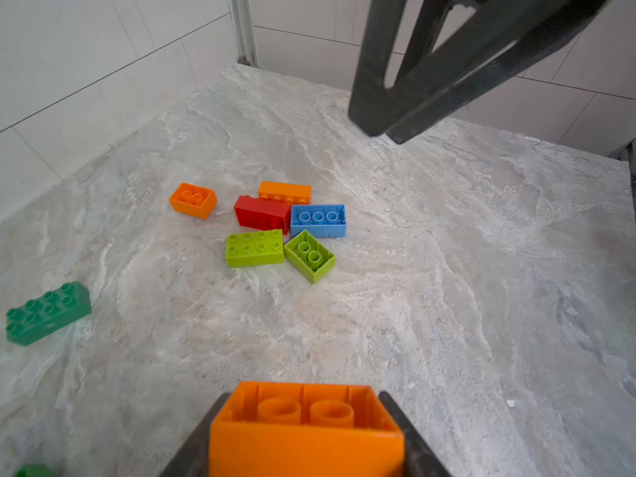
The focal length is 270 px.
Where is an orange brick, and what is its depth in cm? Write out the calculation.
Pixel: (306, 437)
Edges: (210, 429), (400, 429)
Size in pixels = 400 - 210 = 190 px
Actual size ~ 4.7 cm
Depth = focal length * actual size / size in pixels = 270 * 4.7 / 190 = 6.7 cm
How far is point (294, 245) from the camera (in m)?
0.286
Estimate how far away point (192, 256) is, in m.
0.303
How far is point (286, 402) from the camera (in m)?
0.077
